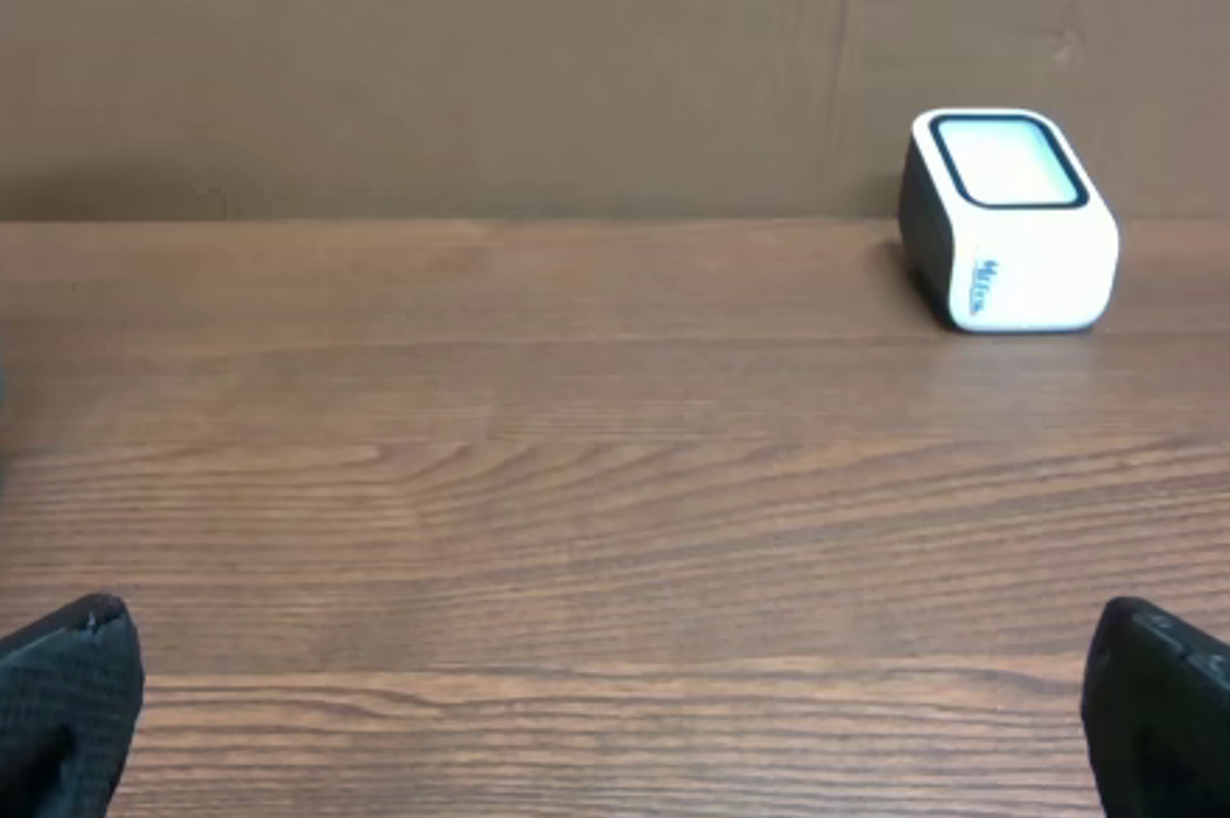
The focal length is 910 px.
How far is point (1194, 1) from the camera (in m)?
0.561
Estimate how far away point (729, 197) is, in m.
0.624
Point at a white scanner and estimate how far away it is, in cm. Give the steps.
Position in the image: (1010, 261)
Opposite edges: (900, 221), (1116, 221)
Apparent span = 1116 − 900 = 216 px
Actual span ≈ 11.1 cm
Distance = focal length × actual span ÷ apparent span = 910 × 11.1 ÷ 216 = 46.8 cm
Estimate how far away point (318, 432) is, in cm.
41.0
